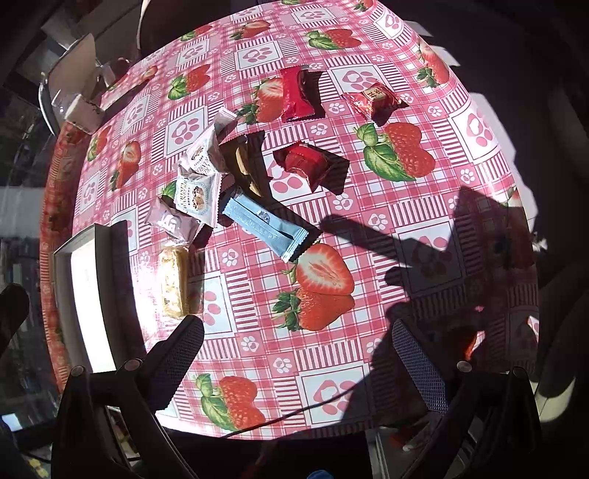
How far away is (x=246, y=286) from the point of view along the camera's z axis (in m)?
0.239

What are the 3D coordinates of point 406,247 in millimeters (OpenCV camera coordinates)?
(117, 0, 219)

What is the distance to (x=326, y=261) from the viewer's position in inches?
9.09

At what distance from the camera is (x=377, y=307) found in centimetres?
21.7

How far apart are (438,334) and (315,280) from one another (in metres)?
0.152

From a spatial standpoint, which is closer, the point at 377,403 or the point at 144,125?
the point at 377,403

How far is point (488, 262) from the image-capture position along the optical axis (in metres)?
0.196

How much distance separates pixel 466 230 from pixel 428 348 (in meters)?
0.203

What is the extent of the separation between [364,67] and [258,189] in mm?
252

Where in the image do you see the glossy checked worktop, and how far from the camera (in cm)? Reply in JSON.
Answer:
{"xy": [368, 257], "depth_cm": 22.5}

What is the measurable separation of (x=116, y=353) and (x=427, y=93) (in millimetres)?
586

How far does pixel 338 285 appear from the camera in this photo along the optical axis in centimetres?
22.6

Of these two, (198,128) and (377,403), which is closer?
(377,403)

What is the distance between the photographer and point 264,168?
253mm

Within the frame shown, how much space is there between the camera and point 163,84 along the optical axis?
0.308 meters

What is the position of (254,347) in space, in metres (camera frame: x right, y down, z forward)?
(-0.045, 0.109, 0.230)

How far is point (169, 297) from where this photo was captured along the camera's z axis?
23.4 cm
